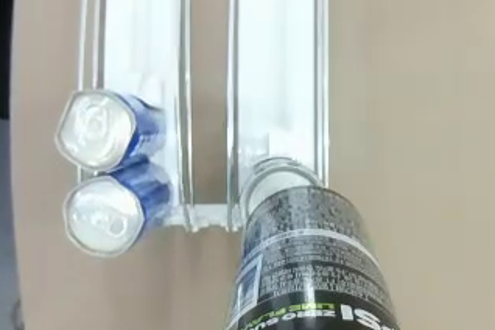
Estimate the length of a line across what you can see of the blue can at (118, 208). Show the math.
True size ≈ 4.6 cm
Opposite edges: (102, 176), (135, 241)
Size in pixels = √((135 - 102)² + (241 - 176)²) = 73 px
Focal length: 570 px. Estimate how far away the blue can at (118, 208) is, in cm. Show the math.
Depth = focal length × true size / size in pixels = 570 × 4.6 / 73 = 35.9 cm
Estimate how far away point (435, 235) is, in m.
0.503
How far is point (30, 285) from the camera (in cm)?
48.7
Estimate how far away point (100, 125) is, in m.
0.335
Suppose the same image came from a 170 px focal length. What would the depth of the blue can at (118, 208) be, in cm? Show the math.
Depth = focal length × true size / size in pixels = 170 × 4.6 / 73 = 10.7 cm
